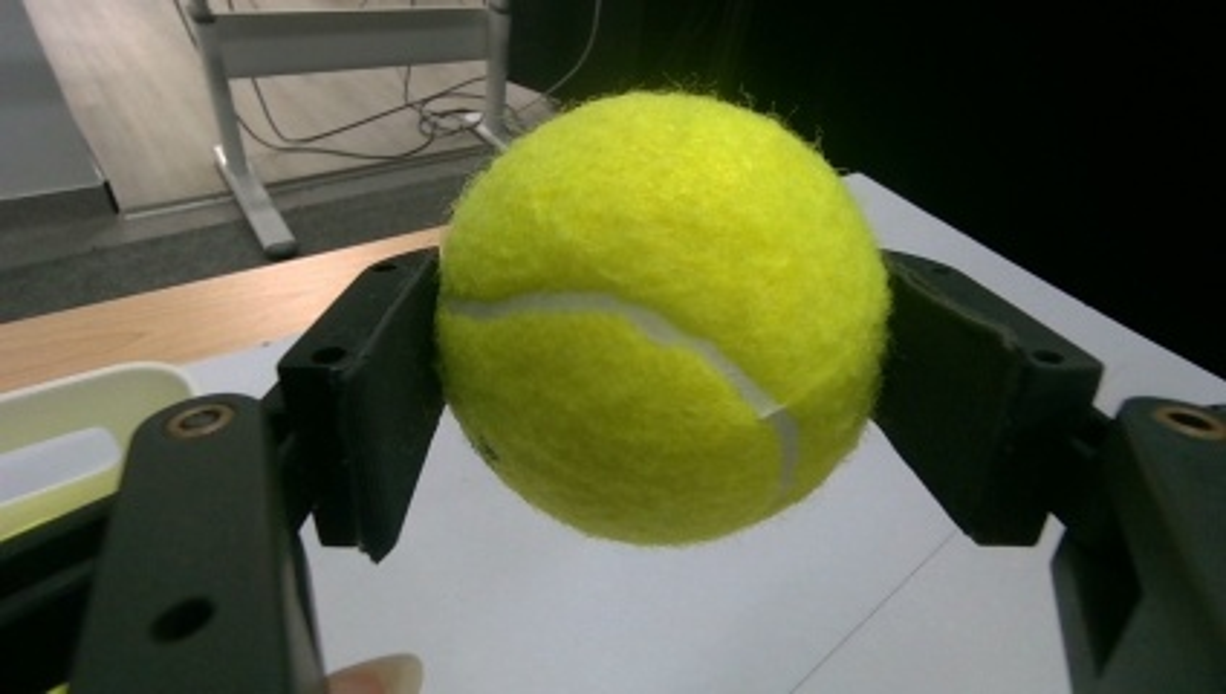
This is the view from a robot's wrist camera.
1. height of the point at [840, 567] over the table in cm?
about 0.0cm
